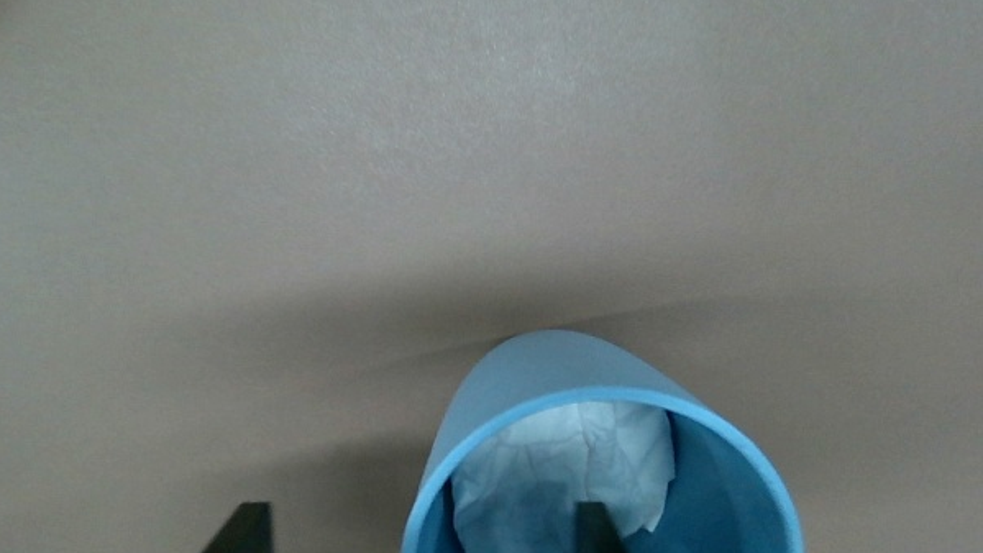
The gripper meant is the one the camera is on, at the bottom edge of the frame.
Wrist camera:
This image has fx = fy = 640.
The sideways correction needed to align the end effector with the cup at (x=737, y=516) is 8 centimeters to the right.
